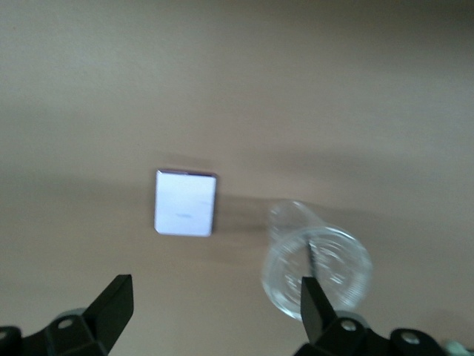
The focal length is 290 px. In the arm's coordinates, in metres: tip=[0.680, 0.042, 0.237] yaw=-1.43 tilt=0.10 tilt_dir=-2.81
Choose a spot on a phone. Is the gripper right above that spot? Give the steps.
Phone: at (185, 202)
Spot straight below the gripper: (225, 186)
Offset right in the picture ~ -0.055 m
Offset up in the picture ~ -0.018 m
Picture right, in the arm's axes = (cos(yaw), sin(yaw)) = (cos(-1.43), sin(-1.43)) = (0.140, -0.990)
Picture up, in the arm's axes = (-sin(yaw), cos(yaw)) = (0.990, 0.140)
Move = offset right * picture right + offset up * picture up = -0.055 * (0.140, -0.990) + (-0.018) * (0.990, 0.140) = (-0.026, 0.052) m
Target = tip + move = (0.680, 0.042) + (-0.026, 0.052) = (0.654, 0.094) m
Length of the move = sqrt((-0.026)**2 + 0.052**2) = 0.058 m
Lined up (within 0.02 m)? 0.058 >= 0.02, so no
